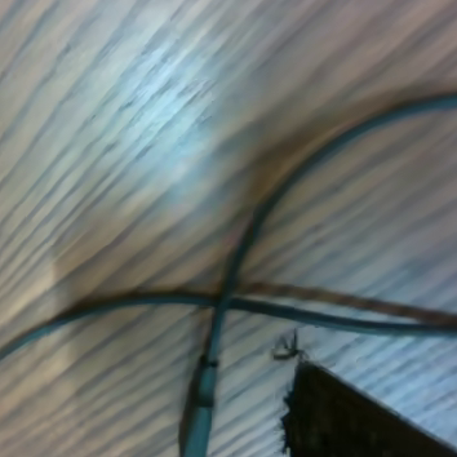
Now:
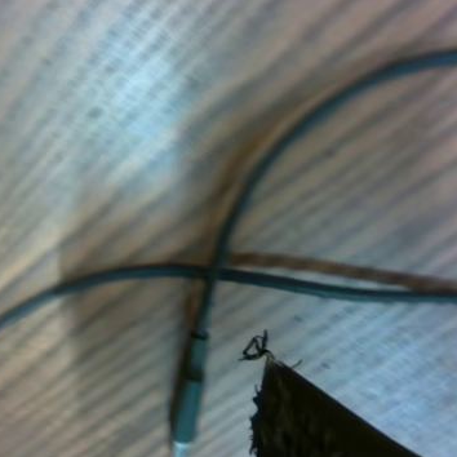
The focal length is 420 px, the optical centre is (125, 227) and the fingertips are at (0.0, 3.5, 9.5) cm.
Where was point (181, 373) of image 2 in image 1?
[190, 398]
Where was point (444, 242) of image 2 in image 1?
[453, 276]
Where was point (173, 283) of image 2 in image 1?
[184, 309]
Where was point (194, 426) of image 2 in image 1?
[204, 450]
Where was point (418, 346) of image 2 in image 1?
[429, 379]
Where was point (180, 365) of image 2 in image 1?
[189, 391]
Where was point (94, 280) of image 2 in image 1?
[109, 304]
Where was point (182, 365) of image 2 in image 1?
[192, 391]
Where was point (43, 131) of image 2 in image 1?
[62, 161]
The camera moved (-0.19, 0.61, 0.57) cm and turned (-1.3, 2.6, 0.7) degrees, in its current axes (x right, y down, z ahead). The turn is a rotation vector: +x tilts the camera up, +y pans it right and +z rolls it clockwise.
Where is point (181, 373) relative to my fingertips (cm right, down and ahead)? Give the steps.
Match in image 1: (190, 398)
Lens distortion: small
Without the rotation = (190, 398) rotated by (1.3, -2.6, -0.7) degrees = (172, 385)
Parallax in y = 385 - 373 = 12 px
Pixels from centre = 385 - 227 = 158 px
Depth = (focal length * move down - pixels from centre * move ahead) / parallax = (420 * 0.61 - 158 * 0.57) / 12 = (256.2 - 90.06) / 12 = 166.14 / 12 = 13.8 cm
Right of the camera = (x - centre x) * depth / focal length = (181 - 125) * 13.8 / 420 = 1.8 cm
Down from the camera = (y - centre y) * depth / focal length = (373 - 227) * 13.8 / 420 = 4.8 cm
Offset = (right, down, depth) - fingertips = (1.8, 4.8, 13.8) - (0.0, 3.5, 9.5) = (1.8, 1.3, 4.3) cm
Between the fingers? no
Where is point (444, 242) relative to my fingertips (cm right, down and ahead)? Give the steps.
Match in image 1: (453, 276)
Lens distortion: small
Without the rotation = (453, 276) rotated by (1.3, -2.6, -0.7) degrees = (423, 261)
Parallax in x = 423 - 444 = -21 px
Pixels from centre = 423 - 125 = 298 px
Depth = (focal length * move right - pixels from centre * move ahead) / parallax = (420 * (-0.19) - 298 * 0.57) / (-21) = (-79.8 - 169.86) / (-21) = -249.66 / (-21) = 11.9 cm
Right of the camera ~ 9.2 cm
Down from the camera ~ 0.4 cm
Offset = (right, down, depth) - fingertips = (9.2, 0.4, 11.9) - (0.0, 3.5, 9.5) = (9.2, -3.1, 2.4) cm
Between the fingers? no
